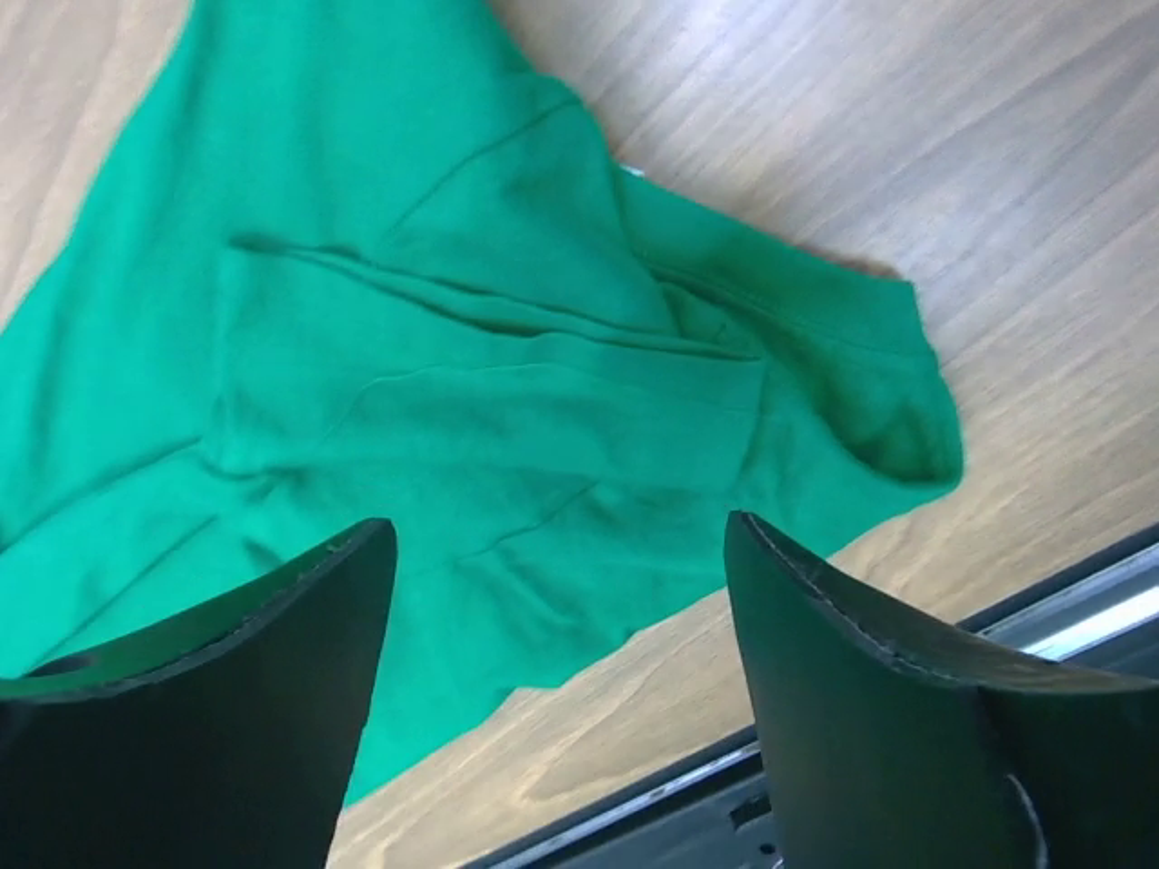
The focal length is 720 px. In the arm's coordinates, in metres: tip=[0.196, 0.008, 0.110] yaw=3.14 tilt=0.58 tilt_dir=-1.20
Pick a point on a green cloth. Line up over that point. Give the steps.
Green cloth: at (364, 279)
Where the gripper would land: (629, 412)
Gap right in the image: about -0.085 m
Gap up in the image: about 0.041 m
Image right, in the arm's axes = (cos(yaw), sin(yaw)) = (cos(3.14), sin(3.14)) = (-1.000, 0.002)
Image up, in the arm's axes = (-sin(yaw), cos(yaw)) = (-0.002, -1.000)
Move = gap right * image right + gap up * image up = -0.085 * (-1.000, 0.002) + 0.041 * (-0.002, -1.000) = (0.085, -0.041) m
Target = tip + move = (0.196, 0.008) + (0.085, -0.041) = (0.281, -0.033) m
Length of the move = sqrt(0.085^2 + (-0.041)^2) = 0.094 m
Lined up before moving (within 0.02 m)? 0.094 >= 0.02, so no
